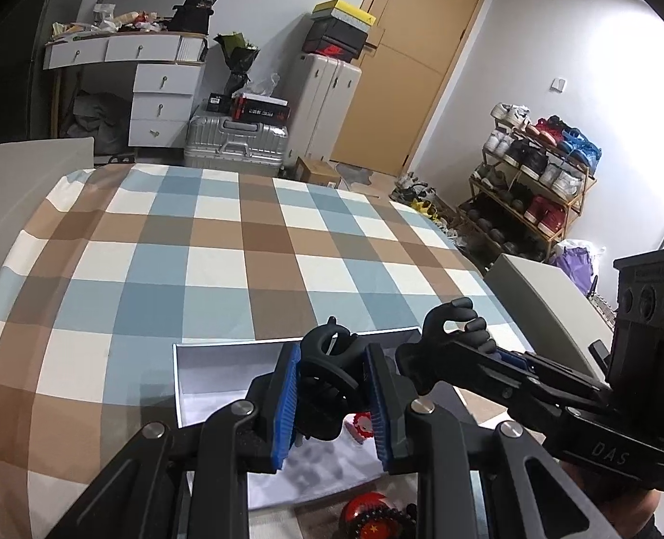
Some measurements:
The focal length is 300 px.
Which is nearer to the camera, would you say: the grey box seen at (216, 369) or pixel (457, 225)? grey box seen at (216, 369)
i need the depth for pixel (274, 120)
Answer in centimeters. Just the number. 121.9
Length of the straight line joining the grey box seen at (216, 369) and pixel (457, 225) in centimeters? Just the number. 182.8
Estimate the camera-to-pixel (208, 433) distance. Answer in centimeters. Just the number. 6.4
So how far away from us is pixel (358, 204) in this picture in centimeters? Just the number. 55.1
